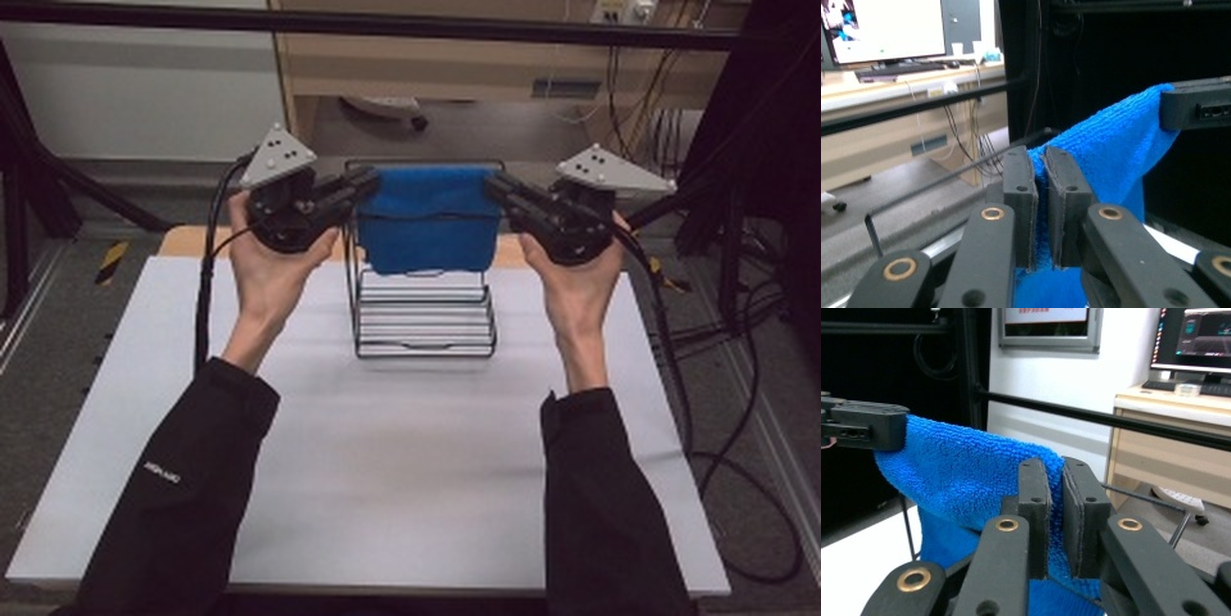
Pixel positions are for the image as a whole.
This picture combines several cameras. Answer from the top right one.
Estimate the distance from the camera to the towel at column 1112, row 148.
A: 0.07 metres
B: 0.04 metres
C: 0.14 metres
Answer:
C
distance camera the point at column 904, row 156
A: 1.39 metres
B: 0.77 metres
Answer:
A
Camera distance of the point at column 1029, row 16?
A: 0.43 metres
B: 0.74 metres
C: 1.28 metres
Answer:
C
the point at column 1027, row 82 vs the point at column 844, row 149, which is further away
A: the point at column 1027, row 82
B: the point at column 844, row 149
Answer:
A
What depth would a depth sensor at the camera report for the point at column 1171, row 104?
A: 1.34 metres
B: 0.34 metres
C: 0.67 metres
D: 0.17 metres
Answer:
D
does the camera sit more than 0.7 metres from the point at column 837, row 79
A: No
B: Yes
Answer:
B
